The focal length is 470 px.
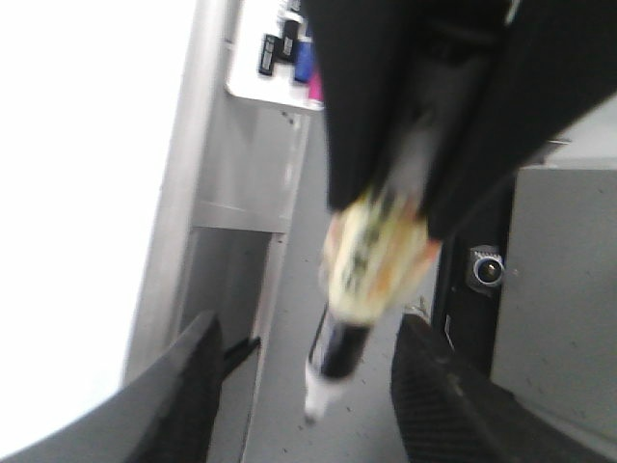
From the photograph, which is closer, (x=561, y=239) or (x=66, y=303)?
(x=66, y=303)

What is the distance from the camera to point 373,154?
0.09 meters

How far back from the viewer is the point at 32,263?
0.680ft

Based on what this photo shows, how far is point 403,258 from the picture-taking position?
0.352 ft

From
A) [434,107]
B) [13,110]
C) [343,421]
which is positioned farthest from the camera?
[343,421]

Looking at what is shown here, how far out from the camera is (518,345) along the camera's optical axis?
2.420 feet

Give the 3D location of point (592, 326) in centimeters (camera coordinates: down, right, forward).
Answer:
(13.6, 33.8, 57.3)

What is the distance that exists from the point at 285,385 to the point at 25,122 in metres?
0.97

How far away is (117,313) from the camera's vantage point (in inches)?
9.21

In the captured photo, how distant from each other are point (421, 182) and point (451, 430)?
44 mm

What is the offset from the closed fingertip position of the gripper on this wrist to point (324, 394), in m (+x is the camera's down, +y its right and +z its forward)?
(0.022, 0.005, 0.028)

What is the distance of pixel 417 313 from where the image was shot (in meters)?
1.05

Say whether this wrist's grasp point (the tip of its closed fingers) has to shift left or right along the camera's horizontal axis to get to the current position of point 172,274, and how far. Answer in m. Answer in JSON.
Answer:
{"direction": "left", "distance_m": 0.070}

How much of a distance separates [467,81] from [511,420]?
0.05m

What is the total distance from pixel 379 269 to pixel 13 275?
170mm

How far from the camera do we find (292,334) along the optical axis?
1075 mm

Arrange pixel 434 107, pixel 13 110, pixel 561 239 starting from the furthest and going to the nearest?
pixel 561 239, pixel 13 110, pixel 434 107

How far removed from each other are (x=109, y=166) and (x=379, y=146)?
17.1 centimetres

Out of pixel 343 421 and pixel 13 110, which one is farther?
pixel 343 421

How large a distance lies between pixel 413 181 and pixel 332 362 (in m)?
0.06

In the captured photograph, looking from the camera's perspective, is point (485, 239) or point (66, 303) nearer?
point (66, 303)

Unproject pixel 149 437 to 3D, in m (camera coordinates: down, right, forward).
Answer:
(0.031, -0.022, 0.067)

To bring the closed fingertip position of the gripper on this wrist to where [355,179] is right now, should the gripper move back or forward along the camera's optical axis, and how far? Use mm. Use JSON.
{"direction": "back", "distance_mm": 23}

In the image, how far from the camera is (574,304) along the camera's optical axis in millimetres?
612

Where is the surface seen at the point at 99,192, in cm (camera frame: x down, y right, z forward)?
(-0.9, -9.7, 22.2)

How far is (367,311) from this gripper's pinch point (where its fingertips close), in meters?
0.02

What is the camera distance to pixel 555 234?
26.61 inches
